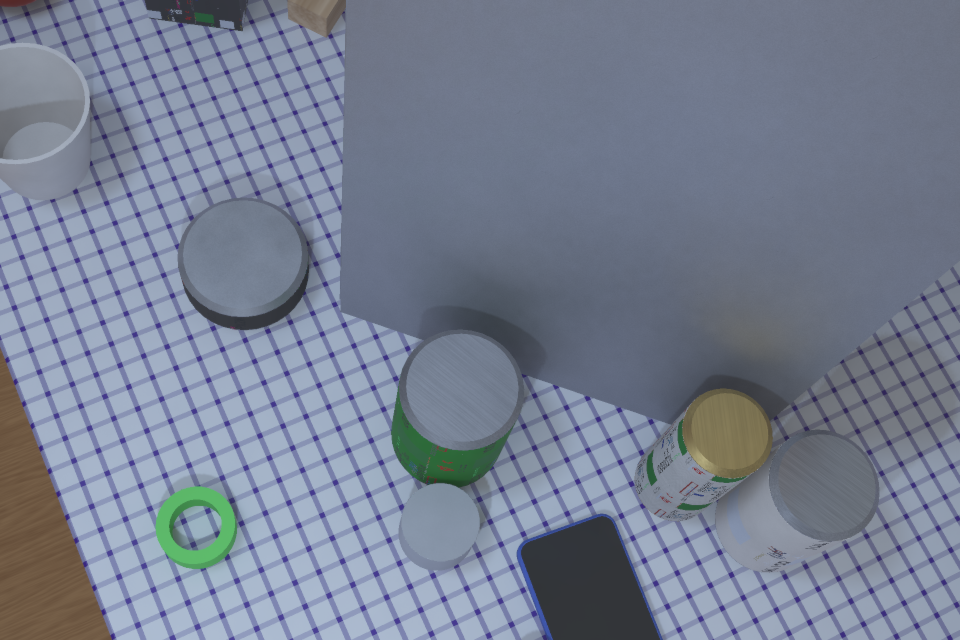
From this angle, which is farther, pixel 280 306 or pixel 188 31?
pixel 188 31

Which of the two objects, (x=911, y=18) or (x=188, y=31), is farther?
(x=188, y=31)

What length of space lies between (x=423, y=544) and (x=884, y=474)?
1.064ft

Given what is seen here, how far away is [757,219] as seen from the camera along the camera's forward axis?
59.5 cm

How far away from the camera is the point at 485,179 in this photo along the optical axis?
2.111 feet

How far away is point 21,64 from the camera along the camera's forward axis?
2.794ft

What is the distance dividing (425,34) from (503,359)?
27.0 cm

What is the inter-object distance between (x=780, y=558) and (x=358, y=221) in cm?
33.3

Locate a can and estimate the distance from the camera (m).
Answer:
(243, 263), 0.852 m

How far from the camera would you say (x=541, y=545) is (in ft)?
2.746

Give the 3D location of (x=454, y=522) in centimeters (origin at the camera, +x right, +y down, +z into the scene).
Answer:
(-1.6, 12.6, 80.8)

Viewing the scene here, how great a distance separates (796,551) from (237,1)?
52.8 cm

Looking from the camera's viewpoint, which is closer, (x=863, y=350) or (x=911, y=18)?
(x=911, y=18)

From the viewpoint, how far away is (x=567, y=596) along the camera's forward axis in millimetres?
828

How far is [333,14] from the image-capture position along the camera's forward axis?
94.4 cm

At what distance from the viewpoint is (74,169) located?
863 mm

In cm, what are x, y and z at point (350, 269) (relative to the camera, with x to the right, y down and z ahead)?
(-8.0, -3.1, 80.8)

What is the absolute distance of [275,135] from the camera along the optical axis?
0.925m
